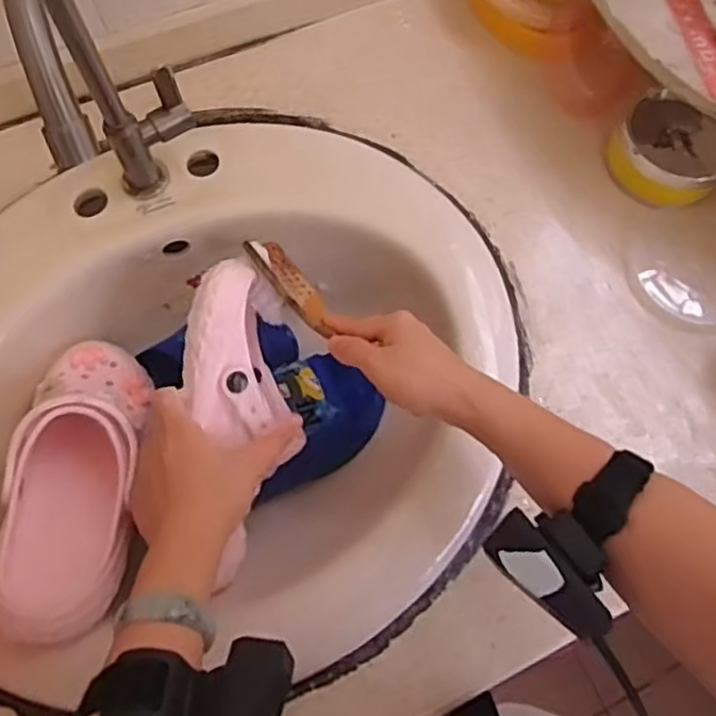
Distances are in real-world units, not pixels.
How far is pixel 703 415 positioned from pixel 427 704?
0.29m

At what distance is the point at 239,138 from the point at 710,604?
491 millimetres

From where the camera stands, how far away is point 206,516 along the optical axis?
0.49 m

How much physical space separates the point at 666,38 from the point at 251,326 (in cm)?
40.0

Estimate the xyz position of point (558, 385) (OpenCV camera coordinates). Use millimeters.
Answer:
(158, 13, 582)

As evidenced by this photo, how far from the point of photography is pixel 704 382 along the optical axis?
584 mm

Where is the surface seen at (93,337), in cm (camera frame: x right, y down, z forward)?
(-23.2, -2.6, 63.3)

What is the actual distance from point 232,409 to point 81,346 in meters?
0.17

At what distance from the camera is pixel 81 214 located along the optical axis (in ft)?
2.00

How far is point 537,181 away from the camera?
24.86 inches

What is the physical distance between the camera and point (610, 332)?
592mm

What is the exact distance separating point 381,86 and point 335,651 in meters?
0.47

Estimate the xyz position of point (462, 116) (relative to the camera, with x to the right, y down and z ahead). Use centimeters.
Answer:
(9.9, -23.3, 64.1)

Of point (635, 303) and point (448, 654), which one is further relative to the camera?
point (635, 303)

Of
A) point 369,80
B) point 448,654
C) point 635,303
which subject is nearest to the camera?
point 448,654

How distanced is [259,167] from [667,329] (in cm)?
37.5

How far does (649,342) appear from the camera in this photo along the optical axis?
58.8 cm

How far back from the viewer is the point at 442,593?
0.55 metres

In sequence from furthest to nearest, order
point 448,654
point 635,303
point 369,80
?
point 369,80 → point 635,303 → point 448,654

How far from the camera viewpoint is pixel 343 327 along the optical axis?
534 mm

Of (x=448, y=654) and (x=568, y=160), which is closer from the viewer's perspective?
(x=448, y=654)

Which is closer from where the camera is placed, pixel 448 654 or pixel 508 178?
pixel 448 654

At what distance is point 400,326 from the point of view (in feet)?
1.64
